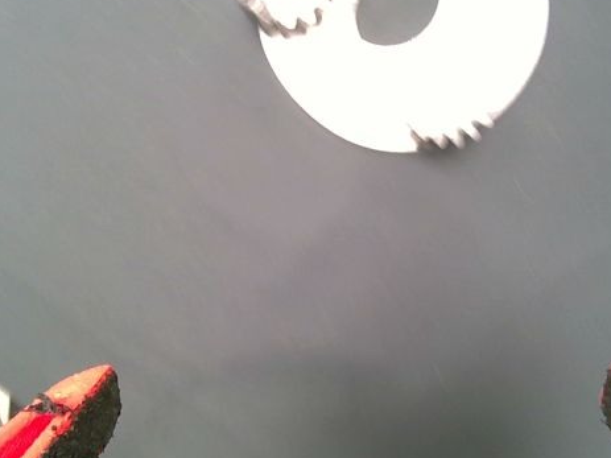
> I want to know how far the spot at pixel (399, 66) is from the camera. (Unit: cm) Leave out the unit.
25.6
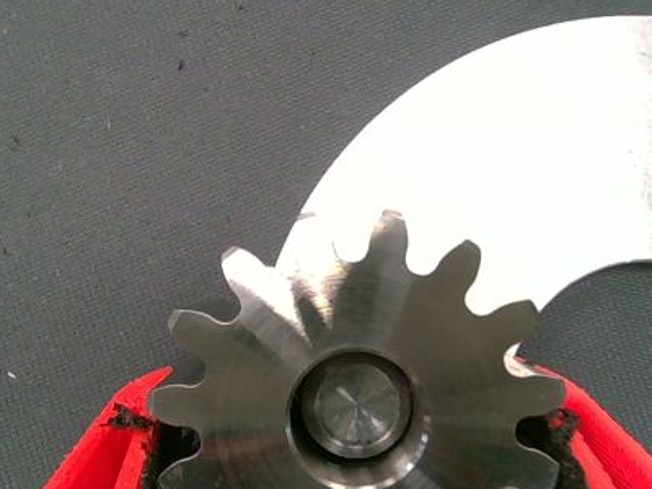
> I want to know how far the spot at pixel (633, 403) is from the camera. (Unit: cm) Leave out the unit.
11.4
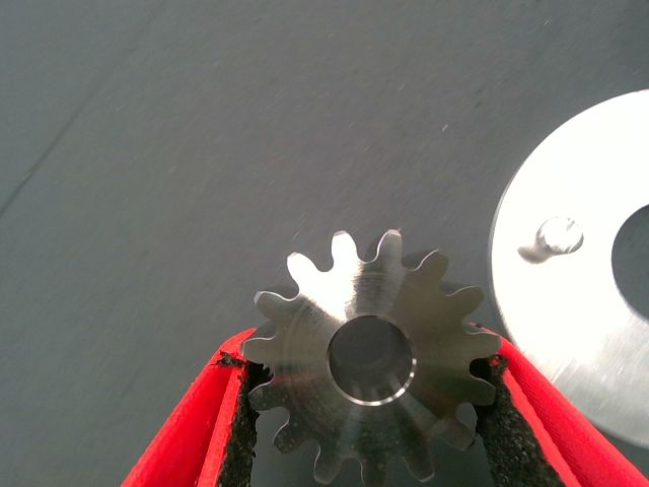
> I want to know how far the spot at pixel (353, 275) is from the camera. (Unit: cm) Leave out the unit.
7.2
